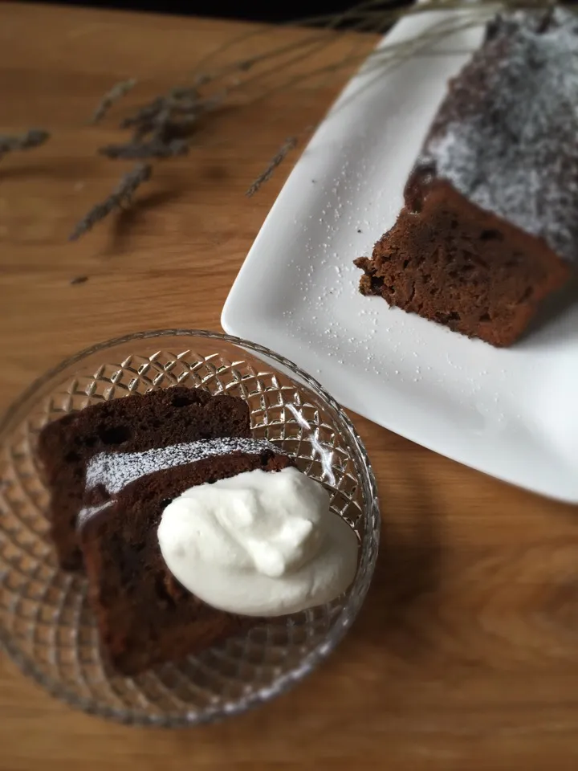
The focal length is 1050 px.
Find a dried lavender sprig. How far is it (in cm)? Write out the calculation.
Location: (147, 149)
Edge pixels: (99, 152), (188, 147)
Size in the image = √((188 − 99)² + (152 − 147)²) = 89 px
Actual size ≈ 4.4 cm
Distance from the camera = focal length × actual size / size in the image = 1050 × 4.4 / 89 = 51.9 cm
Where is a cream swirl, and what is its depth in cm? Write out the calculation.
Location: (259, 543)
Edge pixels: (158, 532), (356, 554)
Size in the image = √((356 − 158)² + (554 − 532)²) = 199 px
Actual size ≈ 6.9 cm
Distance from the camera = focal length × actual size / size in the image = 1050 × 6.9 / 199 = 36.4 cm
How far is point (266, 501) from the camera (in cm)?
36.9
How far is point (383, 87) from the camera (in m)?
0.554
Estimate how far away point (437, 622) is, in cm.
40.2
